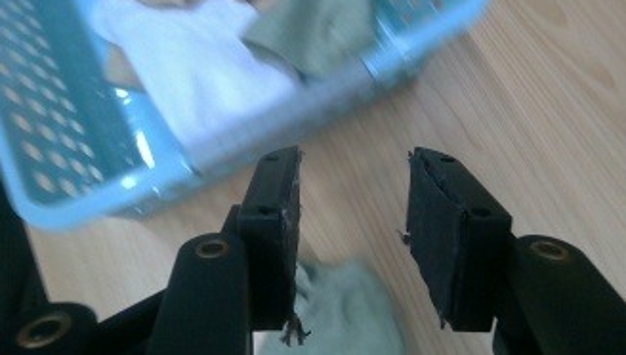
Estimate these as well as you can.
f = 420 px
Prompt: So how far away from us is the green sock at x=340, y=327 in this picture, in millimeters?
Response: 217 millimeters

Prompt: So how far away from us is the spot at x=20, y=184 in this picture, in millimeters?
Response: 158 millimeters

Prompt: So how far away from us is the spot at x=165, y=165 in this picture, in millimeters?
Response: 158 millimeters

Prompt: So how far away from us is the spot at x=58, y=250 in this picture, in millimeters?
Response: 234 millimeters

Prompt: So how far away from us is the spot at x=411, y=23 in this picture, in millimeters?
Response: 235 millimeters

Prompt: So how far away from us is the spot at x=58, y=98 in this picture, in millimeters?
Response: 223 millimeters

